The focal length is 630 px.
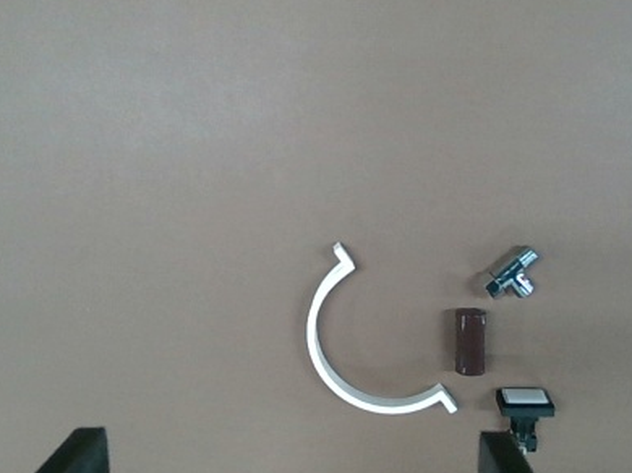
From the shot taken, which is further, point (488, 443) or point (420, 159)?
point (420, 159)

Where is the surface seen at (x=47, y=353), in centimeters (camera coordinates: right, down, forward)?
(-28.2, 12.4, 66.8)

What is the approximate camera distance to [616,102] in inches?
23.08

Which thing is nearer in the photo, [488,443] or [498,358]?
[488,443]

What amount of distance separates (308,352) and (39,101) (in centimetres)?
37.2

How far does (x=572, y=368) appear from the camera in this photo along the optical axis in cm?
62.1

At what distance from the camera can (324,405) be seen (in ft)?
2.127

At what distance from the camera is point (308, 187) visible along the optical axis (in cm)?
62.2

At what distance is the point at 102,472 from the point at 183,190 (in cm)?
49.3

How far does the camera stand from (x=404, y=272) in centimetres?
62.4

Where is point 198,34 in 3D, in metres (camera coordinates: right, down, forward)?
(-0.114, -0.197, 0.613)

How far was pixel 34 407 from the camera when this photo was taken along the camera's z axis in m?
0.677

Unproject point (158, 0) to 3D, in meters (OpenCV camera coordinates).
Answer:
(-0.154, -0.230, 0.613)

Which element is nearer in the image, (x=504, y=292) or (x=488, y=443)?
(x=488, y=443)

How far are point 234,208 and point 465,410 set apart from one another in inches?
12.26

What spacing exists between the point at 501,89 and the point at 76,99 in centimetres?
41.9

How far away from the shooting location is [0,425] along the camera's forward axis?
0.683 m

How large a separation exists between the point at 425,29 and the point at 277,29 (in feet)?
0.465

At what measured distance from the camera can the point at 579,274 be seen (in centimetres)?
60.9

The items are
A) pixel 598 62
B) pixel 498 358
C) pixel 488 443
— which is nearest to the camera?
pixel 488 443

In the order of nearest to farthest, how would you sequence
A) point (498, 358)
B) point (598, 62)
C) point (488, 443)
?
1. point (488, 443)
2. point (598, 62)
3. point (498, 358)

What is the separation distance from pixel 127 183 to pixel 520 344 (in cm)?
42.7

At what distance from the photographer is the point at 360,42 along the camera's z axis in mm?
601
